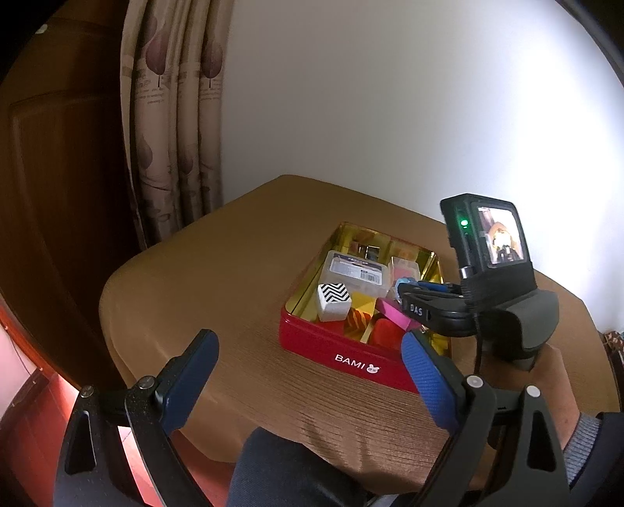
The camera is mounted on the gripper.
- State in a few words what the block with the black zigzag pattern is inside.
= An open red box
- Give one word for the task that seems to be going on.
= Sorting
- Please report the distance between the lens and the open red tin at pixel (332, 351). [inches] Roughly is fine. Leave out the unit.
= 9
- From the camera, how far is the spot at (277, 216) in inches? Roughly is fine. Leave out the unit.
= 19
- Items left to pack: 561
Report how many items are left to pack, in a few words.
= 561 items
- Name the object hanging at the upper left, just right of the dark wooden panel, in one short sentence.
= It is a light curtain with a printed pattern.
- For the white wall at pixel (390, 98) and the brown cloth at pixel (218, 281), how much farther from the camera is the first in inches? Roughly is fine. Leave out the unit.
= 7
